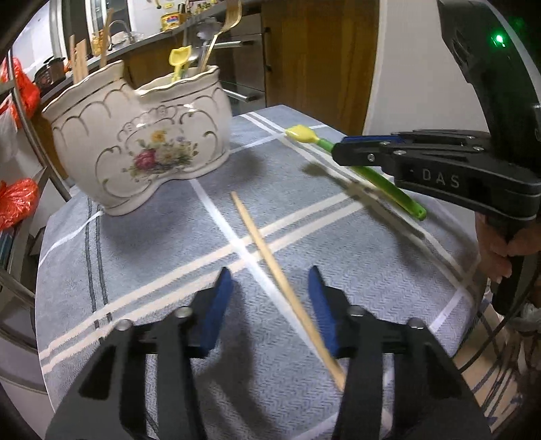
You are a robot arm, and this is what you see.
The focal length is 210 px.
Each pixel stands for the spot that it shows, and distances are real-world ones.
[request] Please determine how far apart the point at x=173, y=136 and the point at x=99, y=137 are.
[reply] about 6.3 cm
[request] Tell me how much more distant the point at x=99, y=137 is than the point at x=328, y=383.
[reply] about 2.1 cm
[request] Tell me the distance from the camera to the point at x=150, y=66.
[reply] about 96.7 cm
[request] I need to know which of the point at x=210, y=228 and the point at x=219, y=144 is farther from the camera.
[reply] the point at x=219, y=144
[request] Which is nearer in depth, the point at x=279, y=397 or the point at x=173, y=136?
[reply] the point at x=279, y=397
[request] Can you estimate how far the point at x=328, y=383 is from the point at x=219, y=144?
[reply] about 20.3 cm
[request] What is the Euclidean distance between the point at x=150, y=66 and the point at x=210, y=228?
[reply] about 155.5 cm
